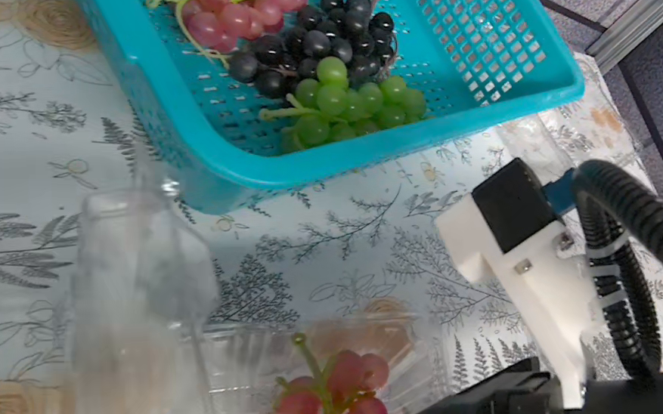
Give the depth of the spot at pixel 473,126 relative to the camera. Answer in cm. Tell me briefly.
Looking through the camera, the spot at pixel 473,126 is about 30.2 centimetres away.

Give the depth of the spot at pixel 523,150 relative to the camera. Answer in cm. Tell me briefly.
Looking through the camera, the spot at pixel 523,150 is about 50.6 centimetres away.

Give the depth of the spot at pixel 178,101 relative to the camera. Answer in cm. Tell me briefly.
Looking through the camera, the spot at pixel 178,101 is about 22.1 centimetres away.

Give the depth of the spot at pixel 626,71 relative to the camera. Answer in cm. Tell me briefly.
Looking through the camera, the spot at pixel 626,71 is about 72.9 centimetres away.

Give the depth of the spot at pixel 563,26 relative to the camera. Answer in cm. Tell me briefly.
Looking through the camera, the spot at pixel 563,26 is about 69.9 centimetres away.

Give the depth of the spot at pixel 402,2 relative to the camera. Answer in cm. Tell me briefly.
Looking through the camera, the spot at pixel 402,2 is about 50.7 centimetres away.

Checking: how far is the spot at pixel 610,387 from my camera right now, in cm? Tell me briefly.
The spot at pixel 610,387 is at a depth of 16.9 centimetres.

